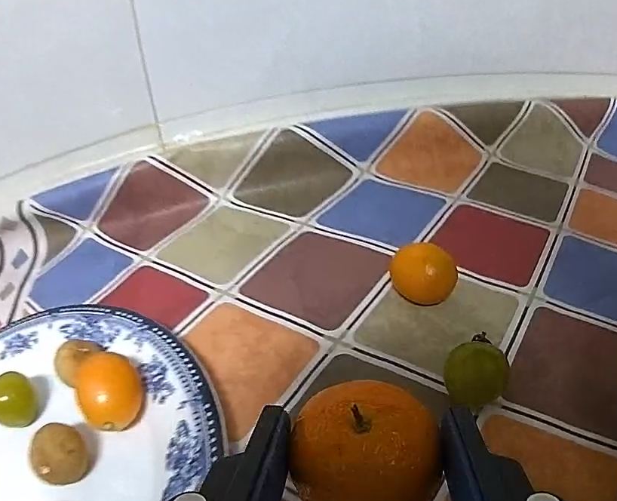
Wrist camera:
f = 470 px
In this picture, how far from the camera is pixel (200, 194) in meters?
0.341
Work out how far pixel (498, 12) is from the camera's viewpoint. Give it in meters.
0.337
Which one is more in the foreground, pixel (133, 350) or pixel (583, 451)?
pixel (583, 451)
How far does the camera sit from pixel (593, 427) in meters?
0.163
